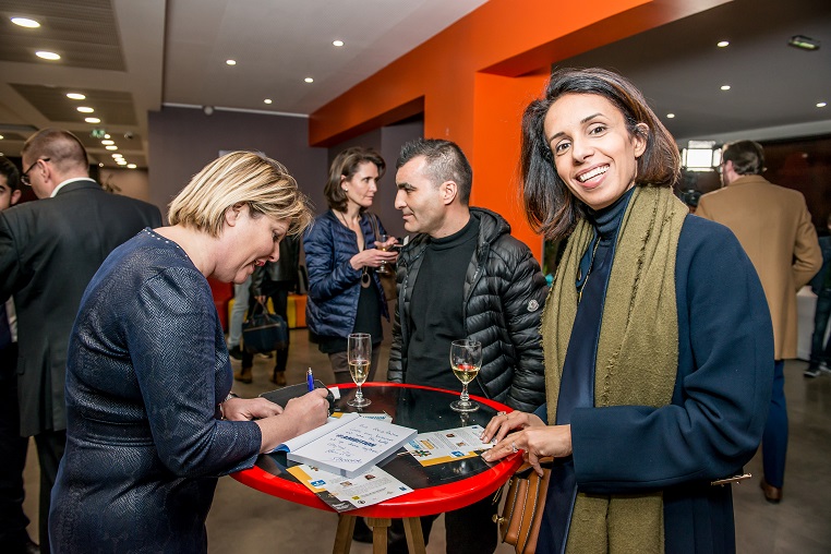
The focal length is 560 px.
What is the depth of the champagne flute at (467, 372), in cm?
168.4
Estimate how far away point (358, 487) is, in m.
1.162
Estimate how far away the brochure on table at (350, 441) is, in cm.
132.8
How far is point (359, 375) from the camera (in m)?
1.743
